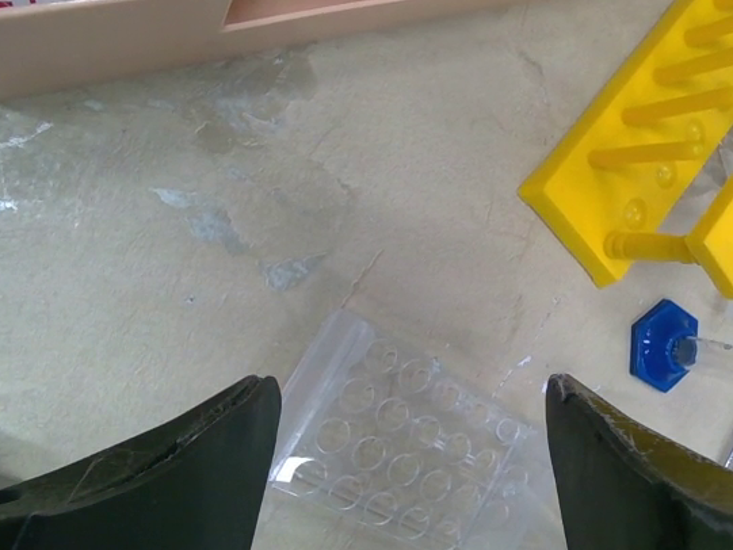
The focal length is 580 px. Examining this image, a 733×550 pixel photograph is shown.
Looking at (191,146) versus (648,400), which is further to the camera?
(648,400)

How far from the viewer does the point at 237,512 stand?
12.0 centimetres

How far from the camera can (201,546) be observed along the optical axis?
0.102m

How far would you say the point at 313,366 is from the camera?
26.8 cm

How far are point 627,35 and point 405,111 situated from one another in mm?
144

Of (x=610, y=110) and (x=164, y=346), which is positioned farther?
(x=610, y=110)

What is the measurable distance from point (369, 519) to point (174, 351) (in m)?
0.124

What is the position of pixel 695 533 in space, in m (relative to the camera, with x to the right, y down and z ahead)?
(0.036, 0.029, 0.059)

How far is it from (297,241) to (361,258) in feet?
0.099

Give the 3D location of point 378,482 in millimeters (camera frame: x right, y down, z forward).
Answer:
(7, 102, 284)

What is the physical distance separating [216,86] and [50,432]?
0.150 metres

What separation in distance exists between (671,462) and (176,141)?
0.217m

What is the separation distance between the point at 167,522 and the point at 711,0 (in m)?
0.369

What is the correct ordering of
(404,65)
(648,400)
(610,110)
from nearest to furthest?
1. (404,65)
2. (610,110)
3. (648,400)

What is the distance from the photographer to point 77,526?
0.229 feet

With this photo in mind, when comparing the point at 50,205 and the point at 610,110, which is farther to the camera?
the point at 610,110

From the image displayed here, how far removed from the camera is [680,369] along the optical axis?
33.5 centimetres

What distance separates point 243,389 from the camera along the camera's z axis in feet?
0.429

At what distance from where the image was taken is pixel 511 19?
28.5 centimetres

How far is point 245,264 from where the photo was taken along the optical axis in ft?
0.839

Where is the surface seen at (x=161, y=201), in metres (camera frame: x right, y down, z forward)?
(-0.080, -0.029, 0.243)

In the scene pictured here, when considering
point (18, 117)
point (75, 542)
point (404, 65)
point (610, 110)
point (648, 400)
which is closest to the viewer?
point (75, 542)

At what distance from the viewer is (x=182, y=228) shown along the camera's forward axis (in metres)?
0.246
